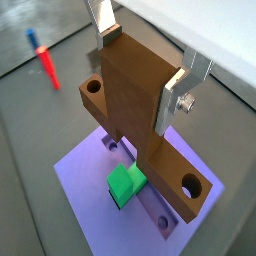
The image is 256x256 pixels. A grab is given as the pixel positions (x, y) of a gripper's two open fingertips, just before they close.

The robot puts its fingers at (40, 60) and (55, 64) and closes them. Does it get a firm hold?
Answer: Yes

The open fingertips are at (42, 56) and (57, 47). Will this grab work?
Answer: No

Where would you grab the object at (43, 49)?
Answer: [[39, 67], [54, 58]]

